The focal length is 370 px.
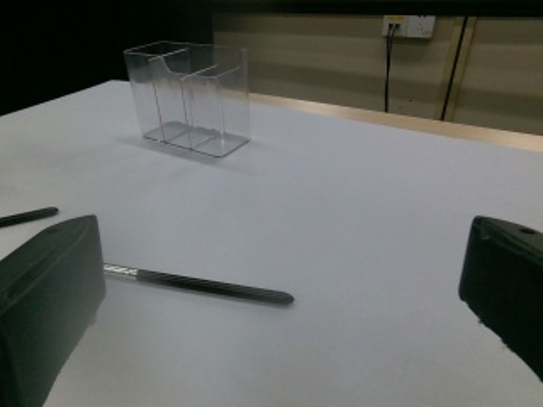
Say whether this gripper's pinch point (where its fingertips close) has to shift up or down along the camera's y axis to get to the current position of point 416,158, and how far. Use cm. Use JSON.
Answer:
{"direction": "up", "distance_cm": 5.1}

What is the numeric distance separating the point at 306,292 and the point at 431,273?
81 mm

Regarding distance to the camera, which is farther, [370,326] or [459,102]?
[459,102]

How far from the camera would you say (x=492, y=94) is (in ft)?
4.36

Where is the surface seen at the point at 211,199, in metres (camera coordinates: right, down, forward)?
(-0.053, -0.004, 0.320)

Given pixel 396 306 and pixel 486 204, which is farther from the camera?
pixel 486 204

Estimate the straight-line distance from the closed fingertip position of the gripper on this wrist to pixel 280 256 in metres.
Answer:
0.15

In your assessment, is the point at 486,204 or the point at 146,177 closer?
the point at 486,204

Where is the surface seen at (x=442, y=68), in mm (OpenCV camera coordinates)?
(605, -482, 1352)

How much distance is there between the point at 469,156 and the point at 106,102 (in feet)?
1.66

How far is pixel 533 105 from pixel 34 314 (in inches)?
62.24

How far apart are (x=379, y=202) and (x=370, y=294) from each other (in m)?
0.10

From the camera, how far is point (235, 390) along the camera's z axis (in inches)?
6.92

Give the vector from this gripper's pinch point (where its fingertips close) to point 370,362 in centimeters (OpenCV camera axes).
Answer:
(4.8, 7.3, 7.5)

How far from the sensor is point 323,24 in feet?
4.74

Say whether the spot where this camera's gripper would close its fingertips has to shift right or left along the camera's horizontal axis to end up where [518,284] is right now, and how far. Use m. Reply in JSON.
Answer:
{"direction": "right", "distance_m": 0.048}

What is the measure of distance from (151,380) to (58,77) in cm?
95.3

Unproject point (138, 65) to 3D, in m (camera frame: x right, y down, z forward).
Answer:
(-0.141, -0.146, 0.380)

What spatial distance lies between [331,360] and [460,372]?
0.200 feet

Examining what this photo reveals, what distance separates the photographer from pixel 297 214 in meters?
0.30

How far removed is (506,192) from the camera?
0.32 metres

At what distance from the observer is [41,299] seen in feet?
0.20

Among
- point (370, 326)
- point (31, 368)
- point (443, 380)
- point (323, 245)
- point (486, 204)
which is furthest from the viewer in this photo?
point (486, 204)

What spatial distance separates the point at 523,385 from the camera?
0.18m

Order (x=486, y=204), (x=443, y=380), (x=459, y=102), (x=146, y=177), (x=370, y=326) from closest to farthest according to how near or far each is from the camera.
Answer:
(x=443, y=380) → (x=370, y=326) → (x=486, y=204) → (x=146, y=177) → (x=459, y=102)

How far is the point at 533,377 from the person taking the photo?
0.18 meters

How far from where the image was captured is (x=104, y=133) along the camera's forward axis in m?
0.46
